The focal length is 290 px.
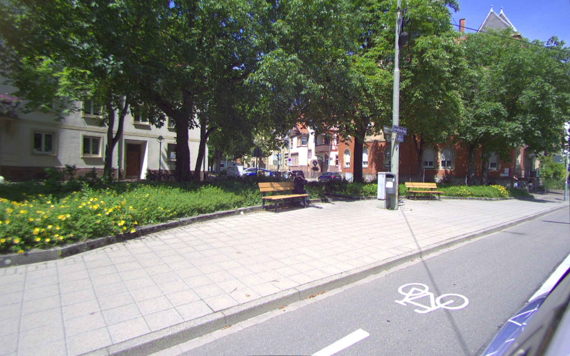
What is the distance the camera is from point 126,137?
25091 millimetres

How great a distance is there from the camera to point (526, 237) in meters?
7.24

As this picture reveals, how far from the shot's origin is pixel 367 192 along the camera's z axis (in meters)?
14.4

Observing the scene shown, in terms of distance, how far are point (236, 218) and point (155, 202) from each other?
6.31ft

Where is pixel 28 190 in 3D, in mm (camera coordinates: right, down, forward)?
(-5648, 351, 6586)

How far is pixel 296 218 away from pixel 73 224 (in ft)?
15.8

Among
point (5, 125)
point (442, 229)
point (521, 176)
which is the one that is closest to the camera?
point (442, 229)

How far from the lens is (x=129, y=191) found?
25.1ft

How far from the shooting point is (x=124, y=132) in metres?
24.9

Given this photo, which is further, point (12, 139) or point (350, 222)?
point (12, 139)

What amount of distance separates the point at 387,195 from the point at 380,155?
1037 inches

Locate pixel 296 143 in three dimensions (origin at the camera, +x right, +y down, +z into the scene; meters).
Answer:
(3.24, -6.38, 62.97)

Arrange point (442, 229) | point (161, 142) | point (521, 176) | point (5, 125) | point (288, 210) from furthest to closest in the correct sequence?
point (521, 176) → point (161, 142) → point (5, 125) → point (288, 210) → point (442, 229)

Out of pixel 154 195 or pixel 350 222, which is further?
pixel 350 222

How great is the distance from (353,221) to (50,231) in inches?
249

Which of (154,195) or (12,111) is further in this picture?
(12,111)

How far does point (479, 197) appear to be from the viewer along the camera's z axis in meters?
16.3

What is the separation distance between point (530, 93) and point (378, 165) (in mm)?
19331

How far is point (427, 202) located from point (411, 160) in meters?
24.2

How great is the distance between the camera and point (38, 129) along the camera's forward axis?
20.4 metres

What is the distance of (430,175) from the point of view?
3553 cm

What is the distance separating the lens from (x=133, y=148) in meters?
26.2

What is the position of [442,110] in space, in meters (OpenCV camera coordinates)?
(8.53, -3.25, 15.59)
